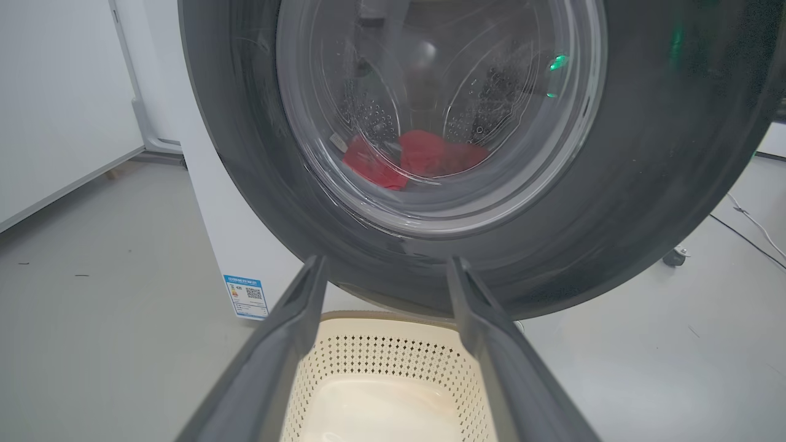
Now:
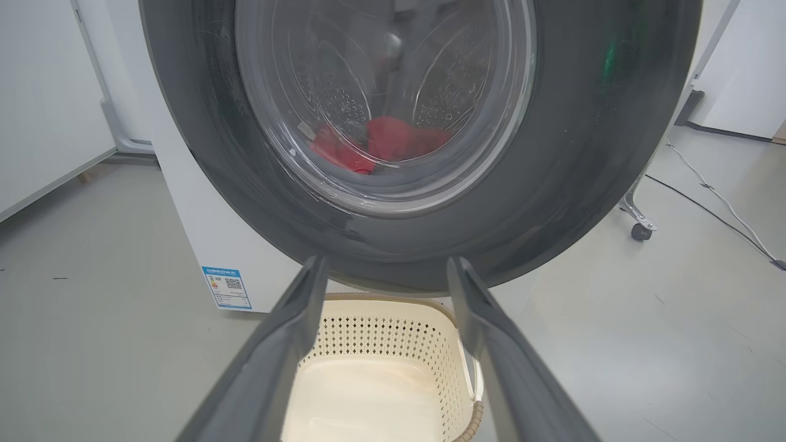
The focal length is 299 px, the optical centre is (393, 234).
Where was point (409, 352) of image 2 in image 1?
[430, 376]
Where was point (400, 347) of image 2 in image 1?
[421, 369]
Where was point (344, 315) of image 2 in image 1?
[364, 333]
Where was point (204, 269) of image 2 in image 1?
[225, 277]
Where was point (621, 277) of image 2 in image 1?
[653, 305]
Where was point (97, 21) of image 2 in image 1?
[134, 23]
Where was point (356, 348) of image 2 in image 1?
[375, 368]
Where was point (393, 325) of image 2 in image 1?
[415, 347]
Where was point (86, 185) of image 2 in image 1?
[113, 182]
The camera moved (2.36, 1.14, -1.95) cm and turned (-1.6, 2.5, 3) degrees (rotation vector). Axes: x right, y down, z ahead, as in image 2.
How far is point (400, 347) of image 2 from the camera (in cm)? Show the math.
Match in image 1: (421, 369)
Lens distortion: small
Corrected for the turn = (421, 369) rotated by (1.6, -2.5, -3) degrees = (414, 357)
Shift in x = 414 - 400 = 14 px
Pixels from centre = 414 - 393 = 21 px
Depth = (focal length * move right - pixels from centre * move ahead) / shift = (299 * 2.36 - 21 * (-1.95)) / 14 = (705.64 - (-40.95)) / 14 = 746.59 / 14 = 53.3 cm
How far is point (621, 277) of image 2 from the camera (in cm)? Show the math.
Match in image 1: (653, 305)
Lens distortion: too large to triangulate
Depth by eye: about 78.5 cm
